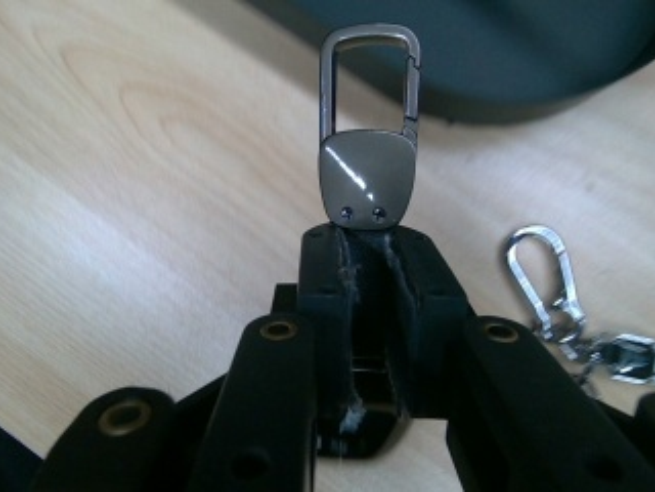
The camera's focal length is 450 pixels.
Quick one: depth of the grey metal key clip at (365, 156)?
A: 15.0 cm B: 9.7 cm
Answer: B
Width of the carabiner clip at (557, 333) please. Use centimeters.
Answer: 1.9 cm
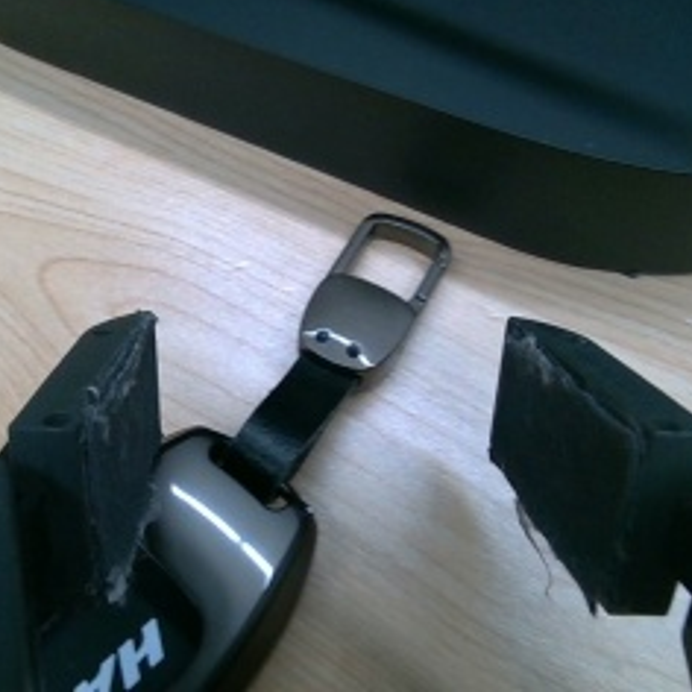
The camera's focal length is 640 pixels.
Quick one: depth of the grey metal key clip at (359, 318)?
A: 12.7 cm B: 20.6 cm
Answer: A
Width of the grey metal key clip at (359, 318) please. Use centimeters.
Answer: 2.0 cm
